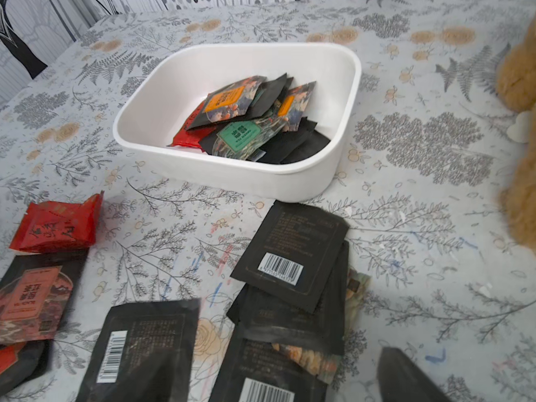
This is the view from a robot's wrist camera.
Fingertips to the red sachet at (58, 225), what's the distance? Measure in centimetres. Round it. Just the number.

30

What left-right shift would put the TCP in line with the white storage box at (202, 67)? Measure in centimetres. Round it.

left 10

how far do the fingers have to go forward to get to the white storage box
Measure in centimetres. Round it. Just the number.

33

aligned with the black barcode sachet at (278, 266) within 2 cm?

no

In the gripper's frame of reference, is the white storage box up or down from the jaws' axis, and how much? Measure in centimetres. Round it.

up 8

